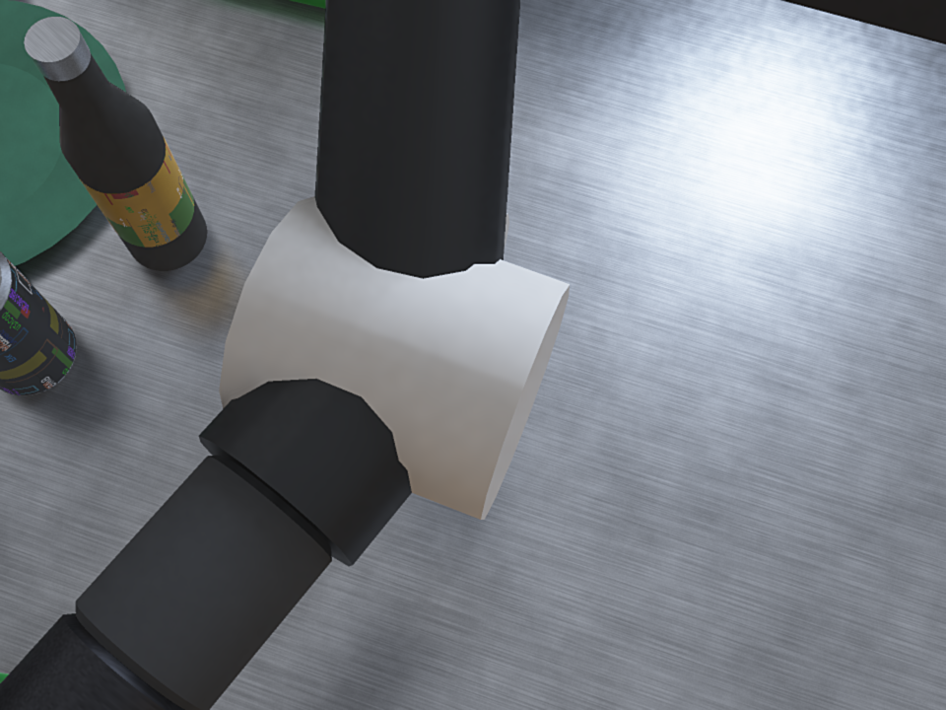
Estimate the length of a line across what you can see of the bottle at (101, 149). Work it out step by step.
Real span ≈ 5.9 cm
Opposite edges: (73, 169), (152, 116)
Span in the image = sqrt((152 - 73)^2 + (169 - 116)^2) = 95 px
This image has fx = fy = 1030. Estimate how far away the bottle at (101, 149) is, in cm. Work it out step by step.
Distance = focal length * real span / span in the image = 1030 * 5.9 / 95 = 64.0 cm
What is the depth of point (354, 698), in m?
0.661
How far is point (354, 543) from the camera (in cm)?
34.6
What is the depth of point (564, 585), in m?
0.687
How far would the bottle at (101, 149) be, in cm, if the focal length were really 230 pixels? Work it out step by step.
Distance = focal length * real span / span in the image = 230 * 5.9 / 95 = 14.3 cm
